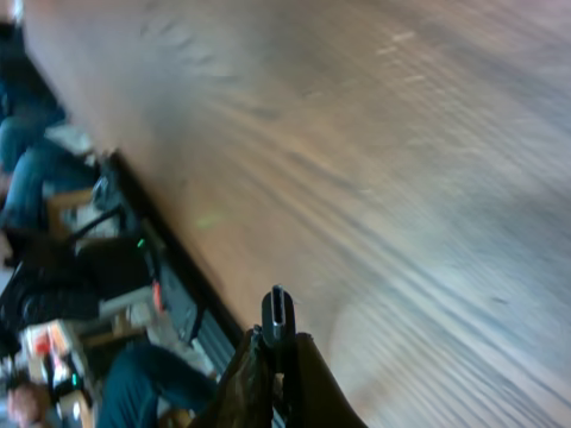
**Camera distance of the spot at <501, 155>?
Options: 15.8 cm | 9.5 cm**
15.8 cm

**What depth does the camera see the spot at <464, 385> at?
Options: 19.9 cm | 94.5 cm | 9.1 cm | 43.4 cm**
19.9 cm

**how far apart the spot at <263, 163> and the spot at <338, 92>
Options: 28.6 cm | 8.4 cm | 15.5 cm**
8.4 cm

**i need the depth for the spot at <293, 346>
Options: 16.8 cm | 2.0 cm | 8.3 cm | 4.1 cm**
8.3 cm

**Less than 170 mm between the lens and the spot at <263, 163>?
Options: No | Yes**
No

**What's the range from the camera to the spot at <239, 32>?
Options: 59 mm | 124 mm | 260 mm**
260 mm

